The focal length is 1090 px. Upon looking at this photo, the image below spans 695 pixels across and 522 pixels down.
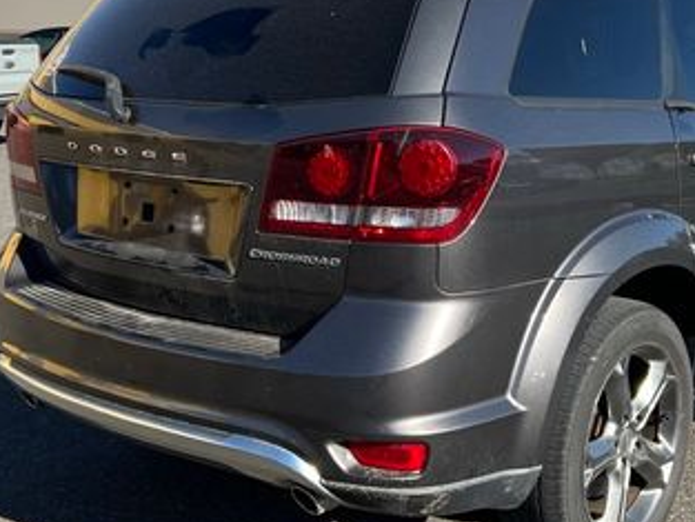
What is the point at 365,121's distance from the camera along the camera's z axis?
2494 millimetres

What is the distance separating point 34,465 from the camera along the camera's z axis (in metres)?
3.89

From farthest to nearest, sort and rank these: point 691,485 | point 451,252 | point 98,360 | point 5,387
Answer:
point 5,387, point 691,485, point 98,360, point 451,252

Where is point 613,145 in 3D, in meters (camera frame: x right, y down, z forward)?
(0.72, -0.31, 2.88)

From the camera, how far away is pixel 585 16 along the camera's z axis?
2.97 meters

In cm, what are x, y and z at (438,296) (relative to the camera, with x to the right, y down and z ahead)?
(21, 8, 247)

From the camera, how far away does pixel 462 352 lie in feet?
8.23

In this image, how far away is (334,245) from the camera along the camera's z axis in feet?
8.27

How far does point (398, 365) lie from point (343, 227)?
339 mm

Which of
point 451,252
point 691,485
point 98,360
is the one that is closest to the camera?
point 451,252

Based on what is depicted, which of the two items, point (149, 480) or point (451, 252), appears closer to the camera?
point (451, 252)

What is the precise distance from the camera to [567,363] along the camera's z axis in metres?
2.71

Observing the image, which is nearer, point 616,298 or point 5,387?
point 616,298

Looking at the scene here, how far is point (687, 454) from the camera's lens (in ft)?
11.8

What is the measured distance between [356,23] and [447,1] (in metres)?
0.23

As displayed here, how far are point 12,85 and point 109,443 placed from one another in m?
9.96

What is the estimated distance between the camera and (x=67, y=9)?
27.1m

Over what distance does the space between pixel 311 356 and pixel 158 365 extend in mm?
465

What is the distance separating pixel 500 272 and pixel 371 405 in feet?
1.43

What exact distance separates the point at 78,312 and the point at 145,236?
0.32 meters

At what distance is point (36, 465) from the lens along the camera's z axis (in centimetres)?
389

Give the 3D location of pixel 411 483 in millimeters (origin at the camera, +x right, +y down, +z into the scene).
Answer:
(152, 519, 2557)
